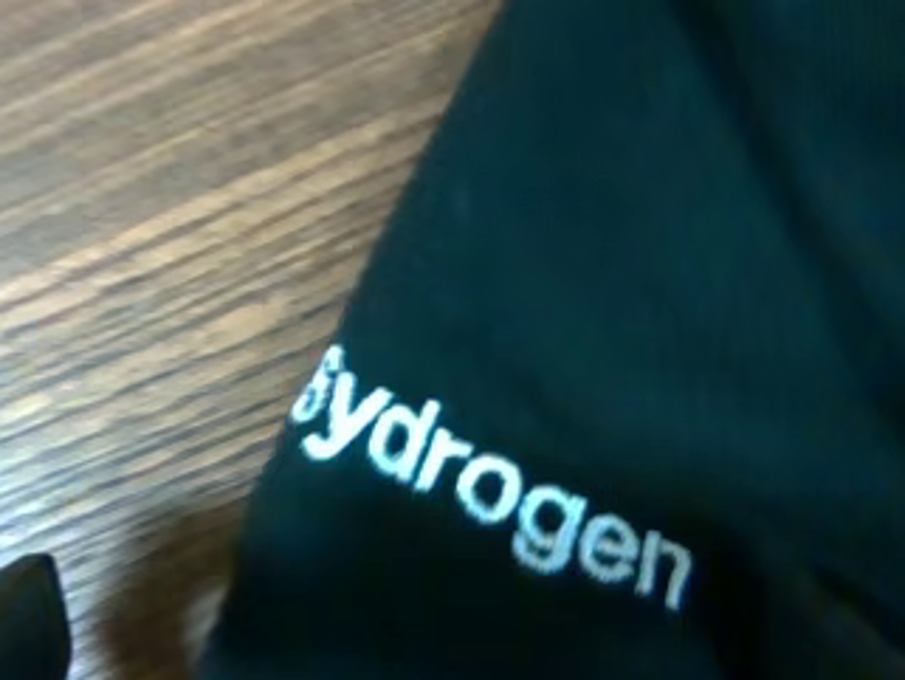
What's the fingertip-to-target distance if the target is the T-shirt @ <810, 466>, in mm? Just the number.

45

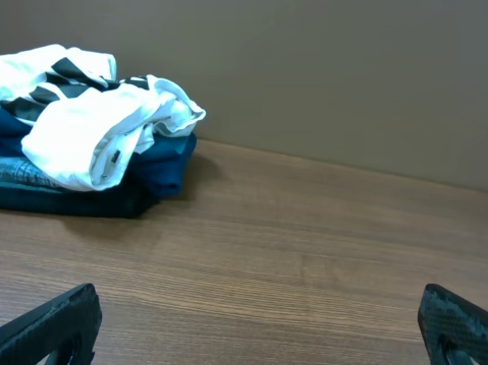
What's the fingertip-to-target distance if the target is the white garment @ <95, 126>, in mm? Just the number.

302

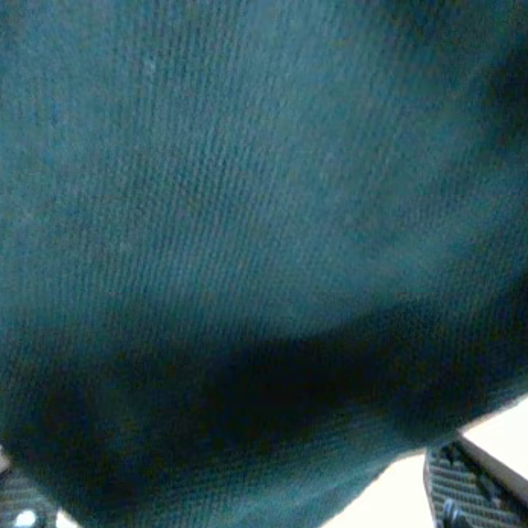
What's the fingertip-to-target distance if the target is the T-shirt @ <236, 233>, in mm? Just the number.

49

